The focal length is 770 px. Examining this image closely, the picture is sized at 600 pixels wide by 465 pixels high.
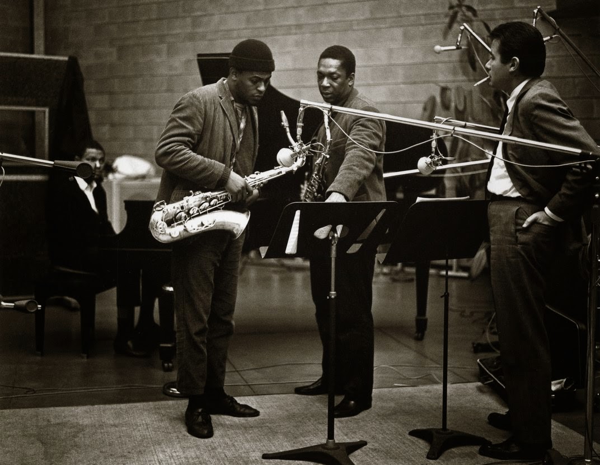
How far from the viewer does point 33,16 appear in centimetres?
455

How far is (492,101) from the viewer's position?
6.19 m

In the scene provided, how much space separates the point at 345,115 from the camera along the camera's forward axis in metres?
3.54

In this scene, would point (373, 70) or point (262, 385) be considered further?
point (373, 70)

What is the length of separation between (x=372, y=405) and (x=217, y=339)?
32.9 inches

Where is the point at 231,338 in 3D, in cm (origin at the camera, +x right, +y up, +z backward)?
(-44, -68, -496)

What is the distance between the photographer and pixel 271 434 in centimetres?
323

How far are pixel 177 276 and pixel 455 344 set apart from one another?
2.29 metres

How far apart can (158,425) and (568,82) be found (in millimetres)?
3568

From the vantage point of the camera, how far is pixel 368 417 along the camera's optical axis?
349cm

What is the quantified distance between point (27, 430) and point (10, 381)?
820 mm

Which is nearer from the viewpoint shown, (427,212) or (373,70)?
(427,212)

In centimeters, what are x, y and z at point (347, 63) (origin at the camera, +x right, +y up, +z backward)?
(22, 77, -354)

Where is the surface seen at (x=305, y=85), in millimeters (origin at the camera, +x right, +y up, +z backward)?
(49, 1222, -6465)

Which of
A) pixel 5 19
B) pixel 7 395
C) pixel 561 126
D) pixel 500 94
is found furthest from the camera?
pixel 500 94

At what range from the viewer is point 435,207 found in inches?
116

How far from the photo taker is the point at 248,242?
4.36 meters

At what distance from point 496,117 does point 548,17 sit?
2504mm

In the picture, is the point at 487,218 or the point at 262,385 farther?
the point at 262,385

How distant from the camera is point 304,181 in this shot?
4609 millimetres

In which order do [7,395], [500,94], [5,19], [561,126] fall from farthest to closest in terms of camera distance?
[500,94] → [5,19] → [7,395] → [561,126]

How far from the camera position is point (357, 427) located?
11.0 feet

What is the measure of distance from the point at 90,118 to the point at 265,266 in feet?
8.77
